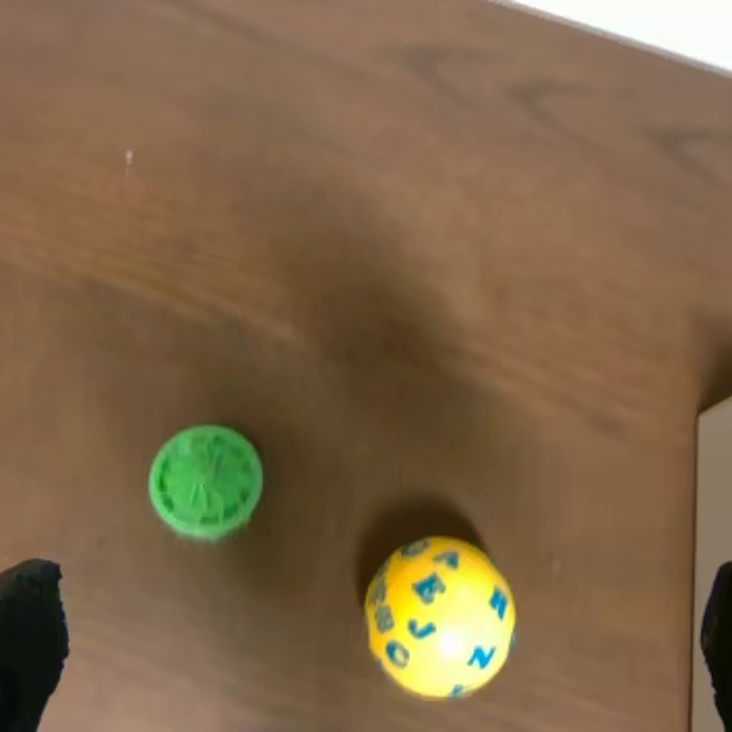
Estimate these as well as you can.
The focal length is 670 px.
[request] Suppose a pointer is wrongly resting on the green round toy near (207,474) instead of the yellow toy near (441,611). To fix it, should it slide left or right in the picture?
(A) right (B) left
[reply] (A) right
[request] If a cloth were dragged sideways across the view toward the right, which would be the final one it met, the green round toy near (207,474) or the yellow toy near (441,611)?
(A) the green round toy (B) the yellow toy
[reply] (B) the yellow toy
